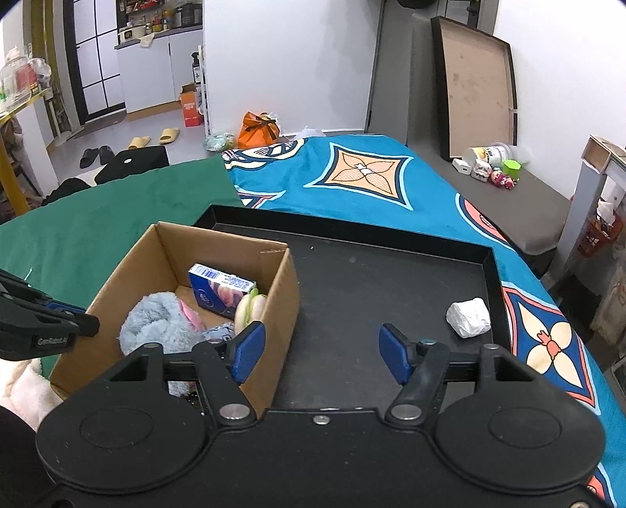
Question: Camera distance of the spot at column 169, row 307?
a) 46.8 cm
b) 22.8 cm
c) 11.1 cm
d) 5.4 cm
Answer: b) 22.8 cm

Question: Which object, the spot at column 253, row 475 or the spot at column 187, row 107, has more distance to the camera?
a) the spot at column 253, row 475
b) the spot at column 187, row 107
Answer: b) the spot at column 187, row 107

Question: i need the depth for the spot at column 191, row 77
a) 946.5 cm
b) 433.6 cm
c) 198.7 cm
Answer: c) 198.7 cm

